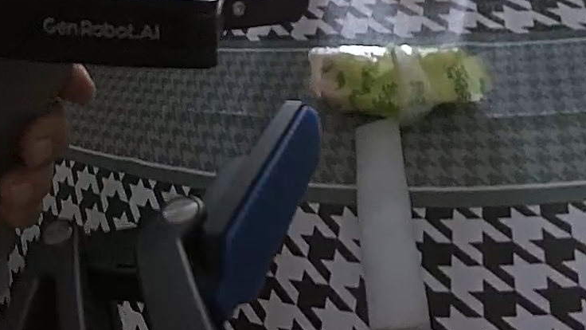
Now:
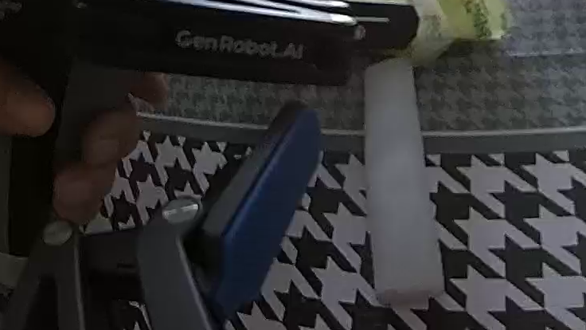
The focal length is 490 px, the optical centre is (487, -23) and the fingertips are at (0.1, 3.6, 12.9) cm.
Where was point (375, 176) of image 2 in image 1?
[367, 226]
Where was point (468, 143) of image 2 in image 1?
[450, 198]
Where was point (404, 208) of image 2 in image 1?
[393, 254]
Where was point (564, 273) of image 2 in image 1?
[535, 313]
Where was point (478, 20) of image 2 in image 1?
[458, 84]
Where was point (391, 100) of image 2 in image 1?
[380, 157]
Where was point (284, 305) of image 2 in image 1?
out of view
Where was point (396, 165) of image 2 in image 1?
[385, 216]
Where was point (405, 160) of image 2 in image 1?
[394, 212]
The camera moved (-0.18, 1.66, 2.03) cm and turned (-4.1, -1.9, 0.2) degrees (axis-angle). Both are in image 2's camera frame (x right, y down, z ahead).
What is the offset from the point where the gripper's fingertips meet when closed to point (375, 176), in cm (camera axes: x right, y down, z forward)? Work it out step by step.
In image 1: (367, 226)
Lens distortion: too large to triangulate
Estimated depth ≈ 16.3 cm
Right of the camera ≈ -4.0 cm
Down from the camera ≈ 7.2 cm
Offset = (right, down, depth) − fingertips = (-4.0, 7.2, 16.3) − (0.1, 3.6, 12.9) = (-4.1, 3.6, 3.4) cm
Between the fingers? no
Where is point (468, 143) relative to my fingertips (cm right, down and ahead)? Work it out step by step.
In image 1: (450, 198)
Lens distortion: too large to triangulate
Estimated depth ≈ 18.3 cm
Right of the camera ≈ -0.7 cm
Down from the camera ≈ 6.5 cm
Offset = (right, down, depth) − fingertips = (-0.7, 6.5, 18.3) − (0.1, 3.6, 12.9) = (-0.8, 2.9, 5.4) cm
Between the fingers? no
